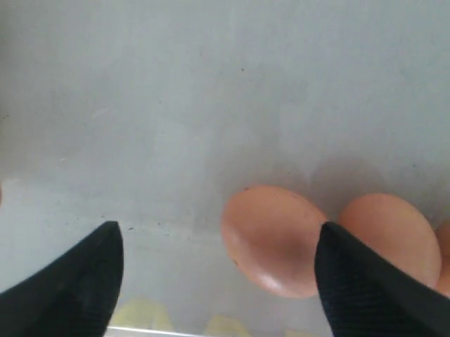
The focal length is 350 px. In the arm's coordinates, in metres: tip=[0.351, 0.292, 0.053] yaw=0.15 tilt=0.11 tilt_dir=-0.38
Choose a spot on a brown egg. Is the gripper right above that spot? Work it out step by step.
Brown egg: at (271, 225)
Where the gripper would land: (211, 178)
Gap right in the image ≈ 0.021 m
Gap up in the image ≈ -0.002 m
Image right, in the arm's axes = (cos(yaw), sin(yaw)) = (cos(0.15), sin(0.15)) = (0.989, 0.149)
Image up, in the arm's axes = (-sin(yaw), cos(yaw)) = (-0.149, 0.989)
Move = gap right × image right + gap up × image up = 0.021 × (0.989, 0.149) + (-0.002) × (-0.149, 0.989) = (0.021, 0.001) m
Goal = tip + move = (0.351, 0.292) + (0.021, 0.001) = (0.372, 0.293) m
Length of the move = √(0.021² + 0.001²) = 0.021 m
Lined up (within 0.02 m)? 0.021 ≥ 0.02, so no
